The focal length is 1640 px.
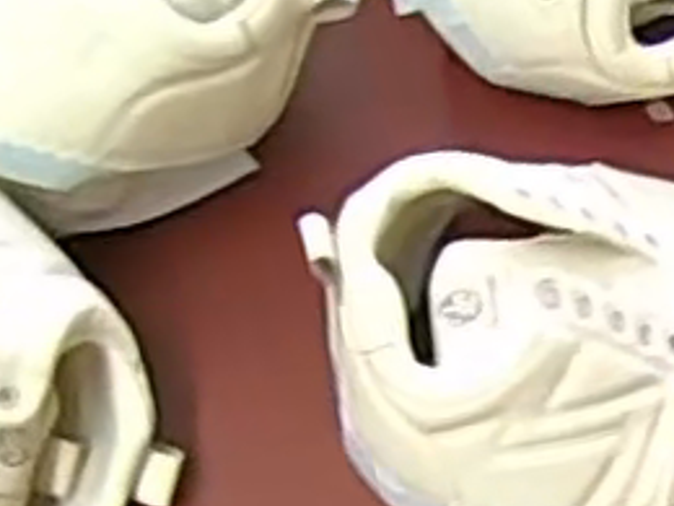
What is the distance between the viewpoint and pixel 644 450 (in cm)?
56.8

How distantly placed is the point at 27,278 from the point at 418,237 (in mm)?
148

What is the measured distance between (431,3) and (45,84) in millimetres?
168

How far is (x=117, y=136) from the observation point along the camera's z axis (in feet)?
1.954

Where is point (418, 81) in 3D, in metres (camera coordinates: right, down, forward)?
(0.034, -0.072, 0.691)

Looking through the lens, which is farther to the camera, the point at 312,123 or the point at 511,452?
the point at 312,123

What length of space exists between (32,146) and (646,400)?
0.235 metres

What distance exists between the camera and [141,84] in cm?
58.7

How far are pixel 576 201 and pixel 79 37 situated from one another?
187 mm

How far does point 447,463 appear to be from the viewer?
1.858ft

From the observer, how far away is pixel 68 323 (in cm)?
55.9

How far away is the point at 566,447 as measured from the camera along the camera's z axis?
1.849 ft

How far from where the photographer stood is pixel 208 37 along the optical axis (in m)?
0.593

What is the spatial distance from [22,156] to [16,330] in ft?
0.248

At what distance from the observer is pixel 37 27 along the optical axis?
0.590 m

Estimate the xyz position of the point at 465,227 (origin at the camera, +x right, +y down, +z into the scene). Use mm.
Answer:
(49, -10, 619)

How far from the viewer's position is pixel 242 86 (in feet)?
1.987

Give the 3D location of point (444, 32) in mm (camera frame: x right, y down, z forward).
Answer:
(44, -90, 675)

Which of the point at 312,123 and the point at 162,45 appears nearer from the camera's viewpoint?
the point at 162,45

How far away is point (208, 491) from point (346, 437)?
0.182ft
